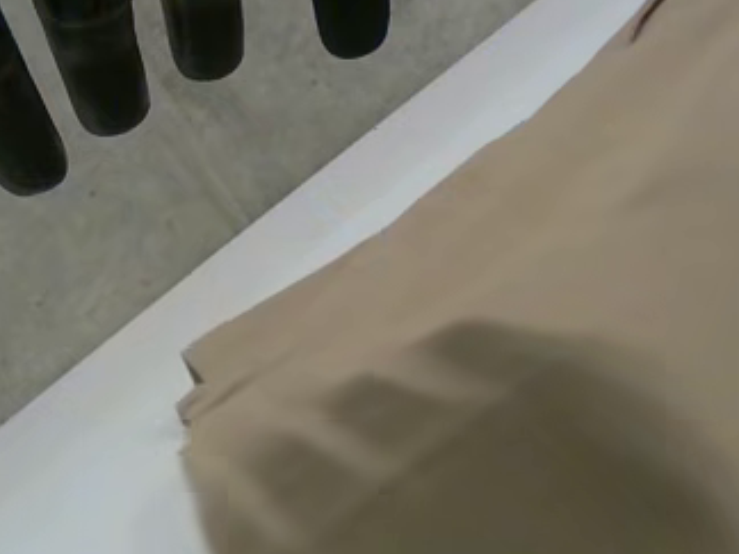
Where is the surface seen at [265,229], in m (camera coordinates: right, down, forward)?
(-0.077, -0.034, 0.674)

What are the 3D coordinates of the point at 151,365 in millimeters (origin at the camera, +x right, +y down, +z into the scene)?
(-135, 56, 556)

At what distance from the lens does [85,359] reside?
0.65 m

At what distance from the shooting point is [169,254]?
677 millimetres

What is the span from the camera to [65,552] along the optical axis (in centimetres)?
37.6

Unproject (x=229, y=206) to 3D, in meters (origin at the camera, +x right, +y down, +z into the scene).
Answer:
(-0.107, -0.053, 0.695)

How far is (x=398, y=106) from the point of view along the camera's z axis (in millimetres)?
752

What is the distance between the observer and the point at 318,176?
71.6 centimetres

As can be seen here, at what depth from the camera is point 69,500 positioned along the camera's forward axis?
16.91 inches

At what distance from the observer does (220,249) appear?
27.30 inches

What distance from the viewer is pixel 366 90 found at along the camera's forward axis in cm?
73.9

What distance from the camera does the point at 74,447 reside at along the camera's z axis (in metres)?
0.50

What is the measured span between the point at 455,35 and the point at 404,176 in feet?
0.69

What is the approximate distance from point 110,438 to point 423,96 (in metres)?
0.39
